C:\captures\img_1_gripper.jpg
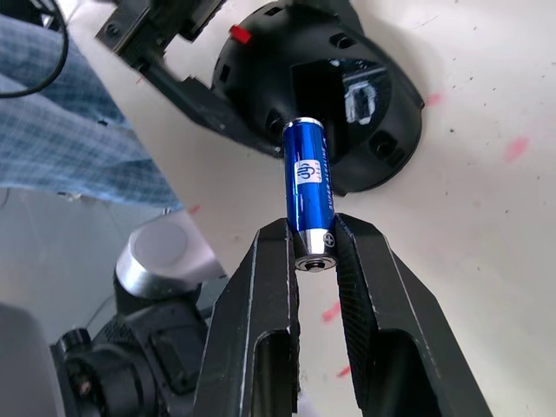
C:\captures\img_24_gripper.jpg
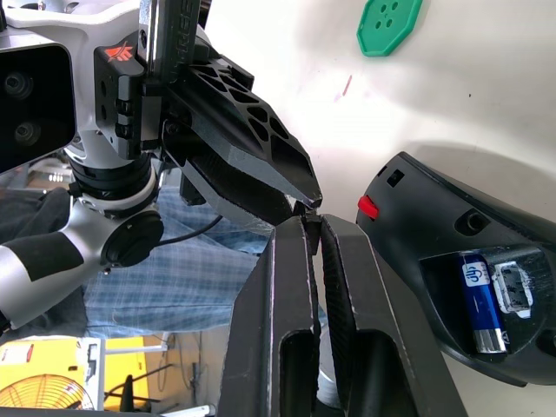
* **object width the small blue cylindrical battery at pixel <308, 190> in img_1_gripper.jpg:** 15 mm
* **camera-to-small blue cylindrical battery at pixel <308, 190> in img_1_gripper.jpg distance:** 102 mm
